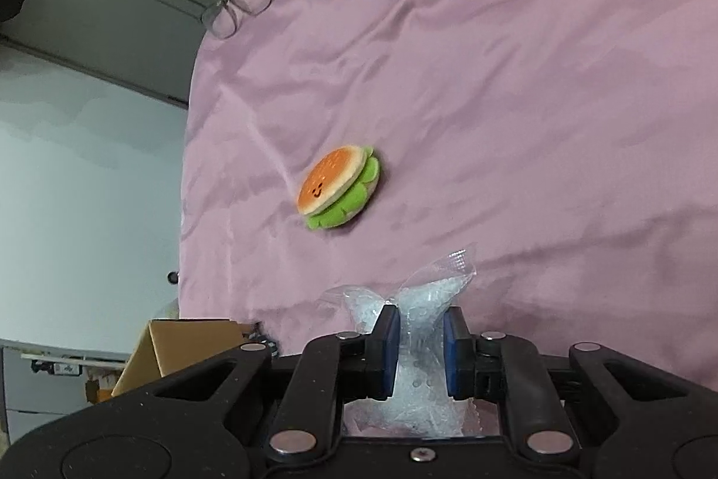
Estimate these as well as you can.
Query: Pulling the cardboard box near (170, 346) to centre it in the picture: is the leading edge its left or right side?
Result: right
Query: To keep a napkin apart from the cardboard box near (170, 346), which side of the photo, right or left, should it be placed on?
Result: right
